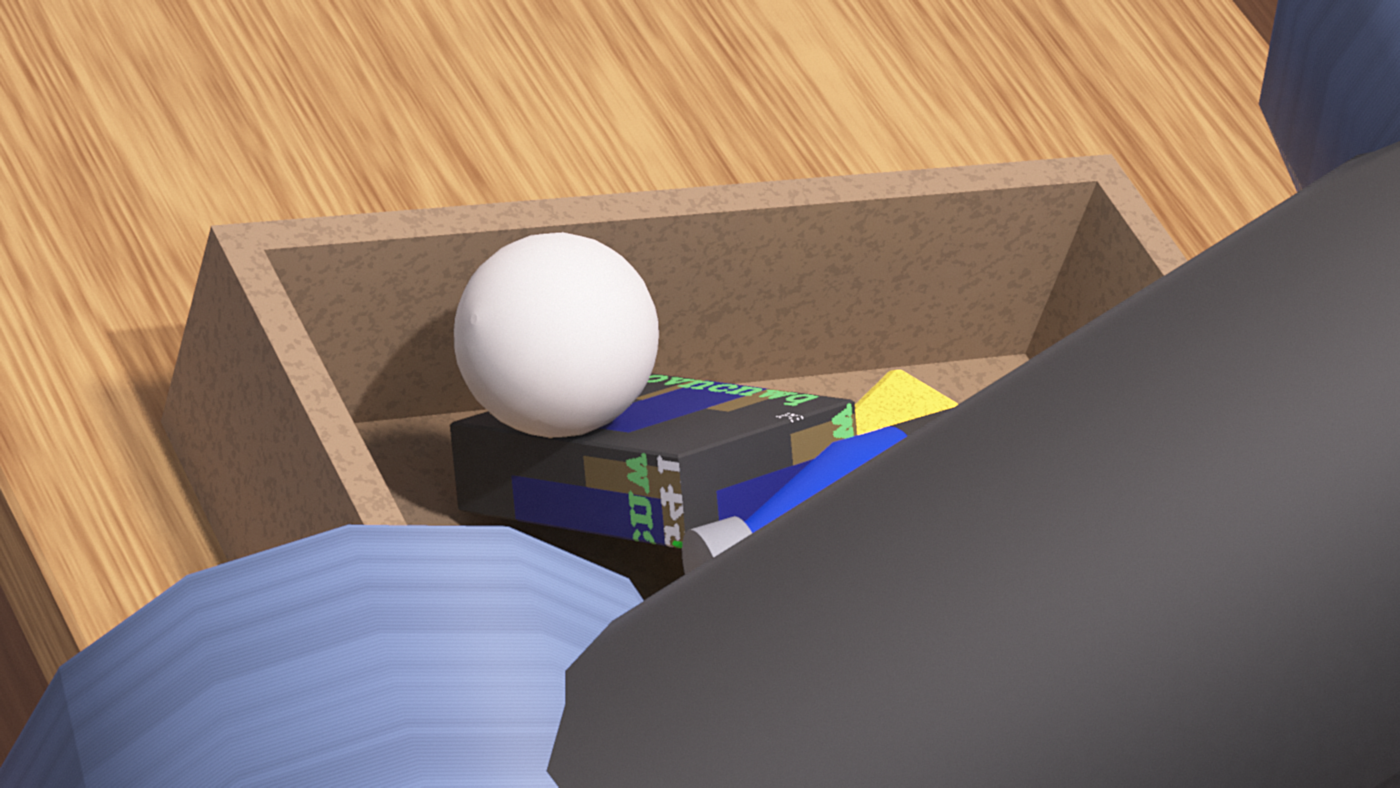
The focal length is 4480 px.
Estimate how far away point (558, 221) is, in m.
1.29
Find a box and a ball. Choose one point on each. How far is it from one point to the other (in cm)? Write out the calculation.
Box: pixel (650, 460), depth ≈ 122.2 cm
Ball: pixel (556, 335), depth ≈ 121.5 cm
Difference in the image plane ≈ 4.2 cm
Depth difference = 122.2 − 121.5 = 0.7 cm
Total distance = √(difference in the image plane² + depth difference²) = √(4.2² + 0.7²) = 4.3 cm
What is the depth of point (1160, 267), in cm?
134.9
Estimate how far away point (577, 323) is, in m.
1.22
